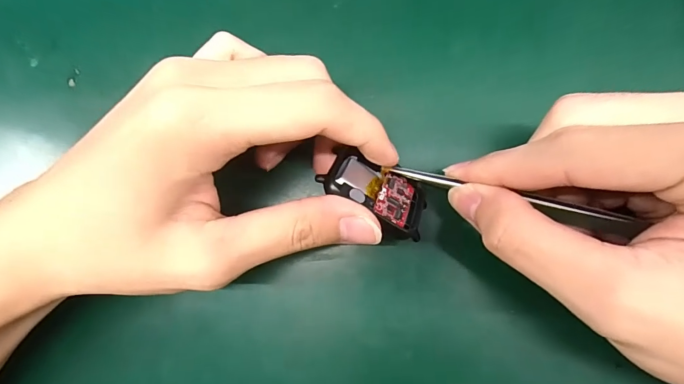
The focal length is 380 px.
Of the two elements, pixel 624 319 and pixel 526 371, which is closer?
pixel 624 319

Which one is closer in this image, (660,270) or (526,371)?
(660,270)

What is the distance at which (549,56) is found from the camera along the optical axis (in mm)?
182

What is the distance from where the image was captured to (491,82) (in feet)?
0.60

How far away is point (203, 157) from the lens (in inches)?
4.81

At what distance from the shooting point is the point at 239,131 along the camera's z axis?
12.4cm

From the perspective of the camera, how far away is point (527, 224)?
0.421ft

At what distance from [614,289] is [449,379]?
87mm

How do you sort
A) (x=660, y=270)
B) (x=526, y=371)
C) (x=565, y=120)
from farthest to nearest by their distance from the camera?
(x=526, y=371) > (x=565, y=120) > (x=660, y=270)

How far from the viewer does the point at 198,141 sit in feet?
0.39

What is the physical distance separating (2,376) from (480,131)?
0.26m

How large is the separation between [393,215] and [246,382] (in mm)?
104

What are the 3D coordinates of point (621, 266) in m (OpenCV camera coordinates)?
(0.083, 0.022, 0.113)

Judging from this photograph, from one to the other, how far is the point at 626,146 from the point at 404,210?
3.10 inches

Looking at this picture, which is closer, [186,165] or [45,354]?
[186,165]

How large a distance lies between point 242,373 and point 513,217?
0.14 meters

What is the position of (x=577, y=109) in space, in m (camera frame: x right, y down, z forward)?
(0.081, -0.029, 0.132)

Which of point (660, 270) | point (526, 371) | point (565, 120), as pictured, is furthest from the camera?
point (526, 371)

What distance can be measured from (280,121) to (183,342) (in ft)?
0.40

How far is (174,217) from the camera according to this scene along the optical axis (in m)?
0.13

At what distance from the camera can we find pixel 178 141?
118 millimetres

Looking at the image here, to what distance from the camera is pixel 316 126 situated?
13.4cm

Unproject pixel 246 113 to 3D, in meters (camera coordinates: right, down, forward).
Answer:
(-0.032, -0.026, 0.124)
